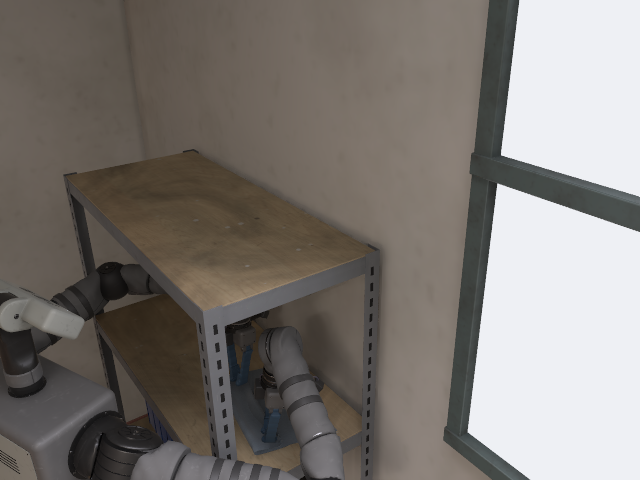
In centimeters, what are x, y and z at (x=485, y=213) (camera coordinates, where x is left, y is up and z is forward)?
(-26.4, 4.2, 96.1)

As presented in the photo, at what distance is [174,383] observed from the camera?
1.594 metres

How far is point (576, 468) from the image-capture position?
0.975 m

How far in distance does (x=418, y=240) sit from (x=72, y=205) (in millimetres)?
1051

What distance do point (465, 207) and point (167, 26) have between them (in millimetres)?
1247

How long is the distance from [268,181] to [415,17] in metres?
0.681

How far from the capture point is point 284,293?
44.61 inches

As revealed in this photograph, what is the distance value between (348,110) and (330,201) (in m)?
0.229

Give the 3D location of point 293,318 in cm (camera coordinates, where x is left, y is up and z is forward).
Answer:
(7.4, -21.8, 167.4)

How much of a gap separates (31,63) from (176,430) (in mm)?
1337

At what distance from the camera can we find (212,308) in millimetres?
1045

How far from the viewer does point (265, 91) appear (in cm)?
147.6

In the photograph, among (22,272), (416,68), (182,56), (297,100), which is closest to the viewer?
(416,68)

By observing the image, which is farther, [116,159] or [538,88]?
[116,159]

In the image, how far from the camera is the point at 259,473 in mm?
1064

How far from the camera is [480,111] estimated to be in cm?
91.4

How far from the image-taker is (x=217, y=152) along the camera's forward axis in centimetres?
179.7

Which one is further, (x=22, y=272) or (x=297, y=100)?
(x=22, y=272)

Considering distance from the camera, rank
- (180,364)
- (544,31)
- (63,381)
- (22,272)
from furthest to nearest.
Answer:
(22,272)
(180,364)
(63,381)
(544,31)

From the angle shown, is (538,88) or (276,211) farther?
(276,211)

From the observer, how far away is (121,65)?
217.5 centimetres

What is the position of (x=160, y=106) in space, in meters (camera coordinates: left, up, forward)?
(0.550, 0.461, 2.079)

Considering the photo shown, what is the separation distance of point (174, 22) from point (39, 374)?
1.124 m
